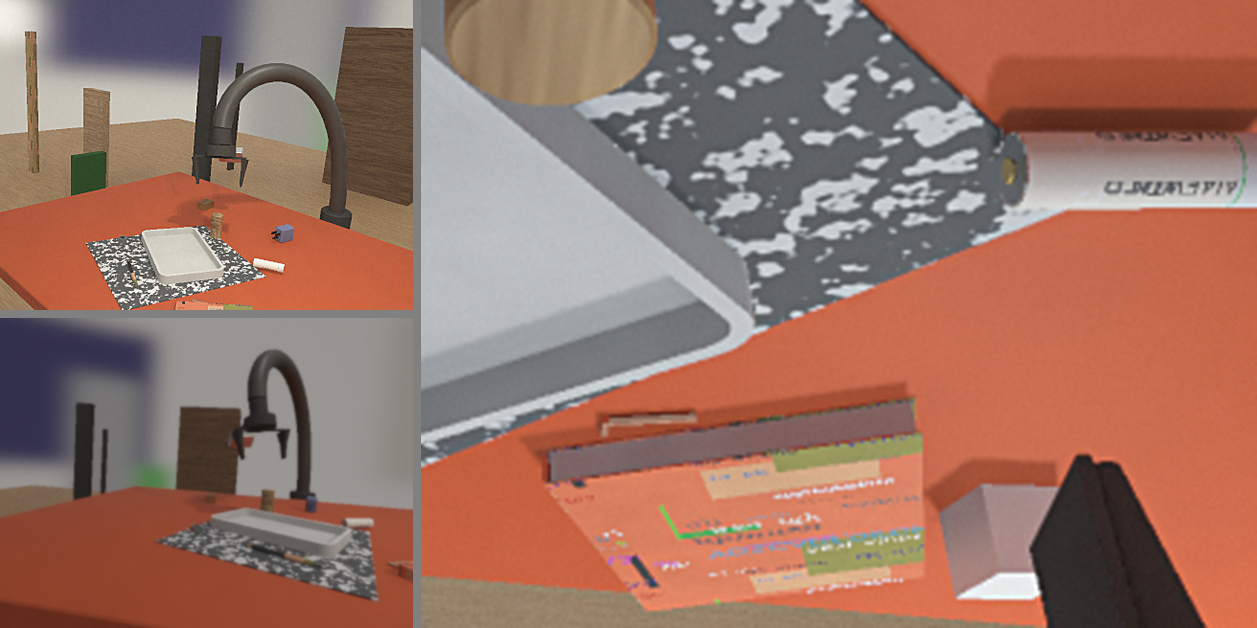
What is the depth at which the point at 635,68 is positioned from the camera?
179mm

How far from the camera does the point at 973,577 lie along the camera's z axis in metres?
0.573

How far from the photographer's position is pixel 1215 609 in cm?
84.9

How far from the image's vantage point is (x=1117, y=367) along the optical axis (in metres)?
0.472

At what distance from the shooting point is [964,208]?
0.350 m

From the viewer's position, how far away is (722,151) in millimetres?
308

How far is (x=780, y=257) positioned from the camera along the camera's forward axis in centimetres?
36.0
